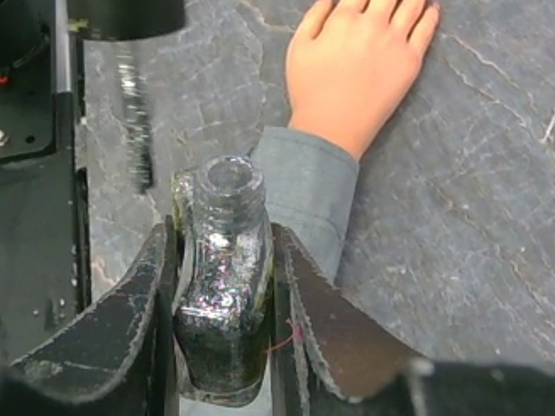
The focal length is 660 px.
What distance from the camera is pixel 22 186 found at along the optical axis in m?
0.423

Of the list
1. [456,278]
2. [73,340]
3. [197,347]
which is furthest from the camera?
[456,278]

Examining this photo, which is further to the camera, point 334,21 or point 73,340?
point 334,21

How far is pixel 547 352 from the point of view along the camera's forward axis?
366 mm

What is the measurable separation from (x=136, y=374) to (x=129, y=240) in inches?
13.19

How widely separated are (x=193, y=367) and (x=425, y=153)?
33.1cm

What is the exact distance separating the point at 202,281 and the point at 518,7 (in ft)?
1.426

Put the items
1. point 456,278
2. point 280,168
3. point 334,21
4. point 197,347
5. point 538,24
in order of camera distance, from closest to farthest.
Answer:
point 197,347
point 280,168
point 456,278
point 334,21
point 538,24

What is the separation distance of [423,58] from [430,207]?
0.115 meters

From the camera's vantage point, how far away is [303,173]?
35.5 centimetres

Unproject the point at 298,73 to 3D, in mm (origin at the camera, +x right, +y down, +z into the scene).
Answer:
(14, -87, 423)

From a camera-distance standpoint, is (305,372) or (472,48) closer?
(305,372)

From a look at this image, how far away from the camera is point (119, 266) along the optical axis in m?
0.398

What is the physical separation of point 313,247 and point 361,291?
5.3cm

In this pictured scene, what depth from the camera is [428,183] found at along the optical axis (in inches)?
16.29

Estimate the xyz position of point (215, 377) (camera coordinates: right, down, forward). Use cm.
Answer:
(-1.1, 2.9, 11.7)

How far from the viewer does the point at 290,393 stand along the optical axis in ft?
0.378

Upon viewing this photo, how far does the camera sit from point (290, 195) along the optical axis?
351 mm

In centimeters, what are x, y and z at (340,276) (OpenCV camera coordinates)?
(3.6, 3.9, 39.0)

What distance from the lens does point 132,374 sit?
0.253 ft

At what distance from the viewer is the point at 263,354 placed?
0.119 metres

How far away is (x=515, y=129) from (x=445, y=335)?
0.145 metres

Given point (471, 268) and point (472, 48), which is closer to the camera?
point (471, 268)
